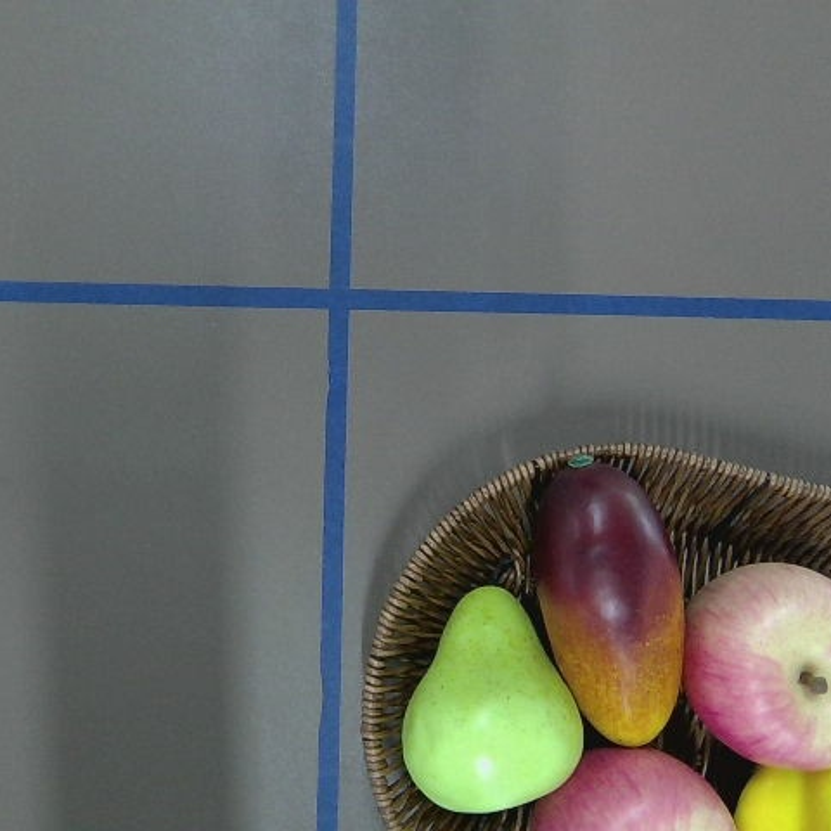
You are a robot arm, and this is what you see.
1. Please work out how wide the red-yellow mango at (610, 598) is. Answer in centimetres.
5.7 cm.
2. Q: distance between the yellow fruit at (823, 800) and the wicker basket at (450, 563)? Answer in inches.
6.8 in.
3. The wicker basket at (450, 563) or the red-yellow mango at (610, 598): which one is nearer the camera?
The red-yellow mango.
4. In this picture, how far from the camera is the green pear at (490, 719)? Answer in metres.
0.318 m.
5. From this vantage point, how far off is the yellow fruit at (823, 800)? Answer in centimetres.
31.6 cm.
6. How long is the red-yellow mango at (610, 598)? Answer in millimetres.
117 mm.
